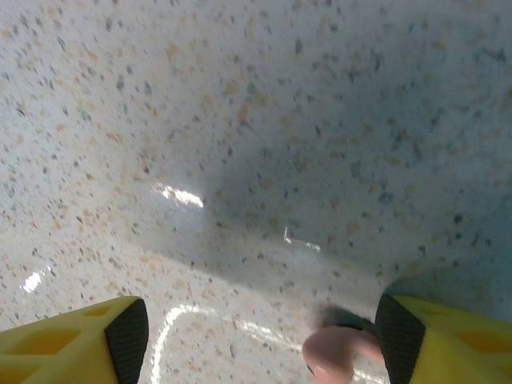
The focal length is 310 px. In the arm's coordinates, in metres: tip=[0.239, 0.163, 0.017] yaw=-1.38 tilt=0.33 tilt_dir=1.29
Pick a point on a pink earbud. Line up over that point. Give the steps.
Pink earbud: pixel (336, 355)
Spot straight below the gripper: (270, 291)
Gap right in the picture ≈ 0.022 m
Gap up in the picture ≈ -0.011 m
Picture right, in the arm's axes = (cos(yaw), sin(yaw)) = (cos(-1.38), sin(-1.38)) = (0.190, -0.982)
Picture up, in the arm's axes = (-sin(yaw), cos(yaw)) = (0.982, 0.190)
Move = gap right × picture right + gap up × picture up = 0.022 × (0.190, -0.982) + (-0.011) × (0.982, 0.190) = (-0.007, -0.024) m
Goal = tip + move = (0.239, 0.163) + (-0.007, -0.024) = (0.232, 0.139) m
Distance to move = √((-0.007)² + (-0.024)²) = 0.025 m
Already lined up (within 0.02 m)? 0.025 ≥ 0.02, so no
